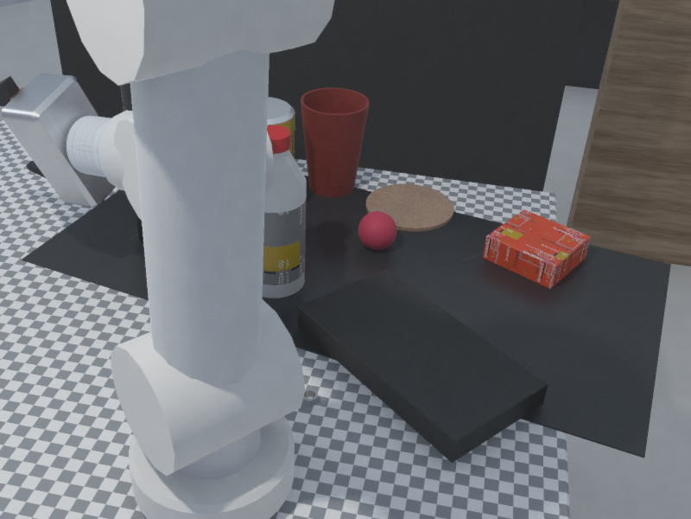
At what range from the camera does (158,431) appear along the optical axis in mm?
471

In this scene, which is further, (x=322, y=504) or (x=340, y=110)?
(x=340, y=110)

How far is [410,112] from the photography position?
1.18m

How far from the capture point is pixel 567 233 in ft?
2.64

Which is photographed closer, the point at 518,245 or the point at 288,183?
the point at 288,183

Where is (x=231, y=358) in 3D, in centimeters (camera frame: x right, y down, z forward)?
(-6.7, 5.8, 46.2)

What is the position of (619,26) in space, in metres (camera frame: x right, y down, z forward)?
(0.586, -0.497, 1.673)

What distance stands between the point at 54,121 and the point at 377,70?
60.4cm

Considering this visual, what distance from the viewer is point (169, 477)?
0.52 m

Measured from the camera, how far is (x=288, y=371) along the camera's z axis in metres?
0.50

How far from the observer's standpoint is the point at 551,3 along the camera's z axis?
1052mm

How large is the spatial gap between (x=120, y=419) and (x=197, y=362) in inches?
7.24

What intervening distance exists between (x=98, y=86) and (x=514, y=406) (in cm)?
92.8

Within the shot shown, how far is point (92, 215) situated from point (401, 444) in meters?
0.44

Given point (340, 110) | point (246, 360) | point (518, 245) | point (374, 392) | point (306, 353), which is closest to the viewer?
point (246, 360)

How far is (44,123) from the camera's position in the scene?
2.090 feet

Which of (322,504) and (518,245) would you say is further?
(518,245)

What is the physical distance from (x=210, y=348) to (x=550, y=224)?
479 millimetres

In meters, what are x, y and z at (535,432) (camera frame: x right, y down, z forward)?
(0.148, 0.135, 0.613)

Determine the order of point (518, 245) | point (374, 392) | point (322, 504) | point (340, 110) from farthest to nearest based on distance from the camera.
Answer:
point (340, 110), point (518, 245), point (374, 392), point (322, 504)

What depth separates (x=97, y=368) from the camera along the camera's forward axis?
25.66 inches

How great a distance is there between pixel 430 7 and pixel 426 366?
0.63 metres

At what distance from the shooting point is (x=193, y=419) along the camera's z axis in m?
0.46
